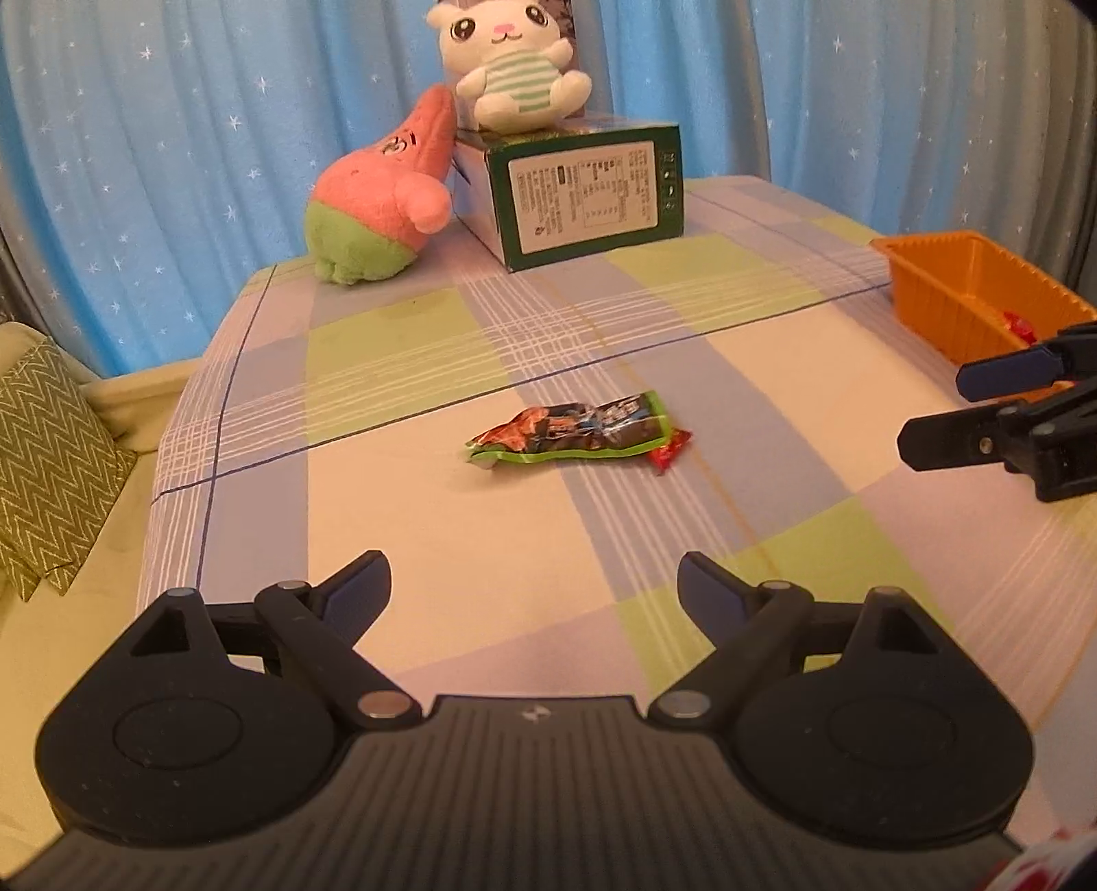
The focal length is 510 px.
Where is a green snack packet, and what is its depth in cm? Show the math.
Location: (574, 431)
Opposite edges: (564, 404), (572, 458)
Span in pixels = √((572 - 564)² + (458 - 404)²) = 55 px
Real span ≈ 3.0 cm
Distance from the camera = focal length × real span / span in pixels = 510 × 3.0 / 55 = 27.8 cm
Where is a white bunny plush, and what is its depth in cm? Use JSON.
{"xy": [515, 66], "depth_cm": 38.6}
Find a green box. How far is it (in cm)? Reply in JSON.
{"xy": [583, 195], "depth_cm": 44.9}
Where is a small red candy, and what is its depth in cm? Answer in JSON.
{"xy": [668, 446], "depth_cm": 27.0}
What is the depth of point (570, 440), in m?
0.27
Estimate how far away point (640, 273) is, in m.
0.44
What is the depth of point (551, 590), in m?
0.23
